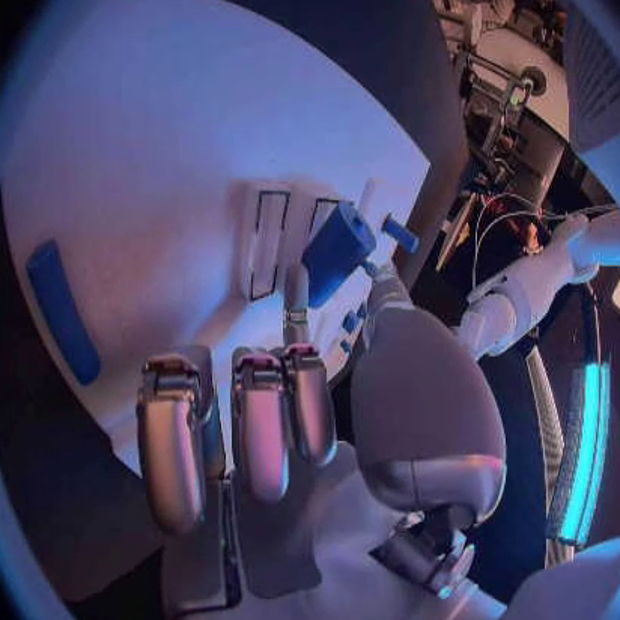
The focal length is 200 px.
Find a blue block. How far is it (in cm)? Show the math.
Location: (337, 255)
Edges: (311, 240), (353, 272)
Span in the image = sqrt((353 - 311)^2 + (272 - 240)^2) = 53 px
True span: about 3.0 cm
Depth = focal length * true span / span in the image = 200 * 3.0 / 53 = 11.3 cm
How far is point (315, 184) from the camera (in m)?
0.12
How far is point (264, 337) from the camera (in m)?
0.17
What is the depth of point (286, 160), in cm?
9.6
